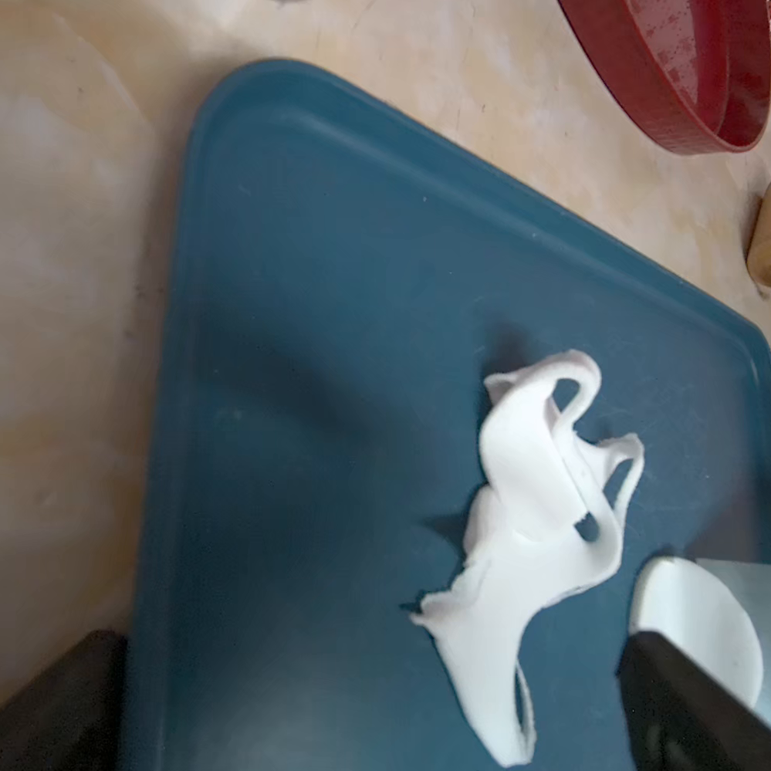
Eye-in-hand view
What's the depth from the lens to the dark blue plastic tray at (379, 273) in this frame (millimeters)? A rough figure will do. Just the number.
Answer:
141
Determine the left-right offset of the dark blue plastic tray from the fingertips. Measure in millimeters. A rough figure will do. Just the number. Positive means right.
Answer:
3
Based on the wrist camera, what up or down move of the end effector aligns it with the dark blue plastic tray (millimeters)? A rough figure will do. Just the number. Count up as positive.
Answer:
46
